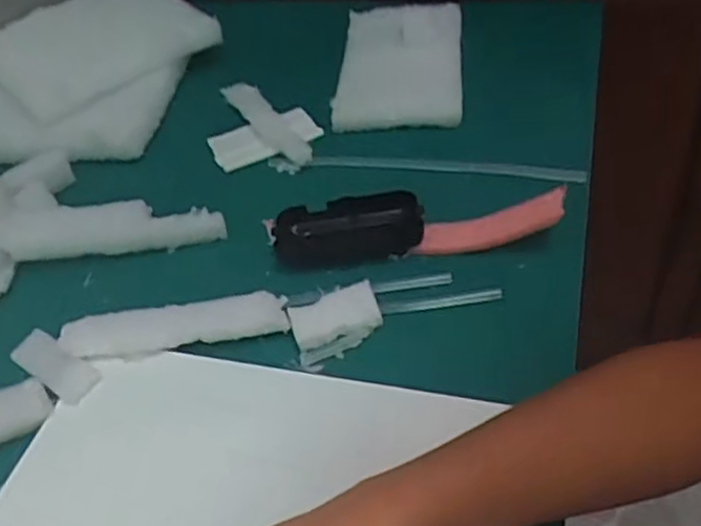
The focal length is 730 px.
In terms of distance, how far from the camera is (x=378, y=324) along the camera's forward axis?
0.495 metres

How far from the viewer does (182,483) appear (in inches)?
16.64

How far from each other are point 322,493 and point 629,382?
181 mm

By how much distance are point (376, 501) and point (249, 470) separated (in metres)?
0.117

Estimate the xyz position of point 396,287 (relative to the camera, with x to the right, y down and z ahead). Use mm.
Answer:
(33, 17, 525)

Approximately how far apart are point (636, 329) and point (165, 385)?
81.6 centimetres

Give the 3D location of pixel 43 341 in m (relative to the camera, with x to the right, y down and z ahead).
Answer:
(-0.216, 0.055, 0.511)

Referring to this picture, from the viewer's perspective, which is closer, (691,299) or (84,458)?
(84,458)

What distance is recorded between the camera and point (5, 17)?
809 millimetres

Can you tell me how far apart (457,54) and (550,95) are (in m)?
0.358

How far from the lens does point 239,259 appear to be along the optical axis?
22.59 inches

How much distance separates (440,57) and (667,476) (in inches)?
19.96

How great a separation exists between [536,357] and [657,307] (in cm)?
64.6

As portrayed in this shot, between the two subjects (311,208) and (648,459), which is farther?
(311,208)

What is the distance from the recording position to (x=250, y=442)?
0.432m

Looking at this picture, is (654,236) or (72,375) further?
(654,236)

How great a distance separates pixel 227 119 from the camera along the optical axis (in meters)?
0.703

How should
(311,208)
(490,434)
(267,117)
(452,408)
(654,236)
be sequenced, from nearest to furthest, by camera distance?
1. (490,434)
2. (452,408)
3. (311,208)
4. (267,117)
5. (654,236)

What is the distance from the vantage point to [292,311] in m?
0.496

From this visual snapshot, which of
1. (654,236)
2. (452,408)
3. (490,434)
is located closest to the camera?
(490,434)

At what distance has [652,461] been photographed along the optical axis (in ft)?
1.210

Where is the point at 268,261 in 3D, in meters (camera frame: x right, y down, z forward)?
(-0.064, -0.001, 0.564)

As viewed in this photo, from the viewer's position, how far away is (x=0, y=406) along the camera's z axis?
1.501 feet
